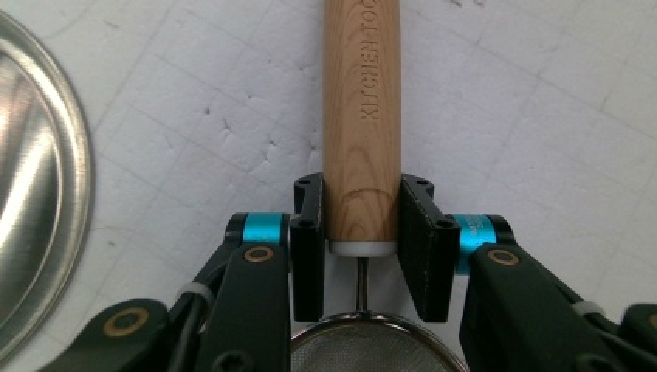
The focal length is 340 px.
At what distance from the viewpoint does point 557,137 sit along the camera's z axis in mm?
115

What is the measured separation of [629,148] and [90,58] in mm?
191

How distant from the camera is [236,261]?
0.215 ft

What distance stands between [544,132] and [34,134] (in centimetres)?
17.4

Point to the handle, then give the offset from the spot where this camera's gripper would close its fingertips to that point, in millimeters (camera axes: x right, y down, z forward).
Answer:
(360, 93), offset (-2, -30, -30)

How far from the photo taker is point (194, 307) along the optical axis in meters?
0.06

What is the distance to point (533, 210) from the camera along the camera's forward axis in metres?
0.11

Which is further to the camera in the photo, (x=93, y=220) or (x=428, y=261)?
(x=93, y=220)

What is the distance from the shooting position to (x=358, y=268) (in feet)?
0.29

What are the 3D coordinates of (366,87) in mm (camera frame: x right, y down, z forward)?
(9, -25, 84)

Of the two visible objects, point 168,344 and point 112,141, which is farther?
point 112,141

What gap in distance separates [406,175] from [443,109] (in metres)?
0.04

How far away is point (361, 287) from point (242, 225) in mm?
34

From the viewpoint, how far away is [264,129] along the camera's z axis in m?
0.12

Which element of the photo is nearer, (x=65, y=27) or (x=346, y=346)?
(x=346, y=346)

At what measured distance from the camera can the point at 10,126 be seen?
0.11 meters

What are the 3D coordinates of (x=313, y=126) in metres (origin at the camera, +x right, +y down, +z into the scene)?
(-0.005, -0.021, 0.116)

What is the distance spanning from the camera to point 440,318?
2.94 inches
